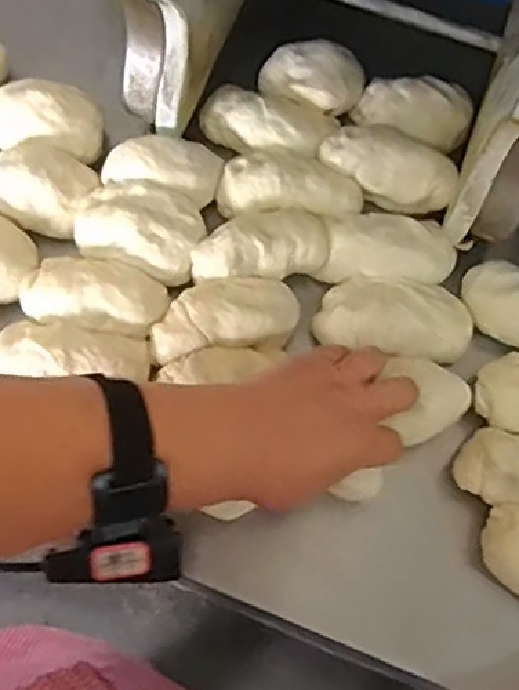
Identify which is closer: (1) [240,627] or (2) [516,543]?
(2) [516,543]

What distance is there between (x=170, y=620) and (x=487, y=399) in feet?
2.971

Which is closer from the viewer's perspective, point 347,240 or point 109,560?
point 109,560

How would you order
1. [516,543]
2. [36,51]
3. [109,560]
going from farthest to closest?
[36,51] → [516,543] → [109,560]

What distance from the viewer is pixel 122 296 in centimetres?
51.8

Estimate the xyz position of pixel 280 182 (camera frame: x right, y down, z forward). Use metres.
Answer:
(0.015, -0.113, 0.552)

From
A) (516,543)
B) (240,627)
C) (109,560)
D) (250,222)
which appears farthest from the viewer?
(240,627)

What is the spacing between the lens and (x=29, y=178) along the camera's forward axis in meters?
0.537

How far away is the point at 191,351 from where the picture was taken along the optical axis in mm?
515

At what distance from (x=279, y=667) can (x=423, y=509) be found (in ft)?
2.553

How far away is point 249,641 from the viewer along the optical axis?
1.243 metres

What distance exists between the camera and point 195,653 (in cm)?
125.1

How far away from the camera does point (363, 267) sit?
0.544 m

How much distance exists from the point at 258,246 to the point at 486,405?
0.598 feet

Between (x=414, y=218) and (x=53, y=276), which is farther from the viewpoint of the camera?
(x=414, y=218)

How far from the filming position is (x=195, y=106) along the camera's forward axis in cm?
59.1

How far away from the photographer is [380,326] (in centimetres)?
52.2

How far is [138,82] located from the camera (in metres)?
0.540

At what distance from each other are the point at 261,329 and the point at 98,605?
920mm

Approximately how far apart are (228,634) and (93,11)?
957mm

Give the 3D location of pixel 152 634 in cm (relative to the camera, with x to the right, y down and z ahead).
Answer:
(-17.2, 46.6, 126.4)

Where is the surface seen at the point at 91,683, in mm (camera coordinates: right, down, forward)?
(-102, 205, 475)

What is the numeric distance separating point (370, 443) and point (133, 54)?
300 millimetres
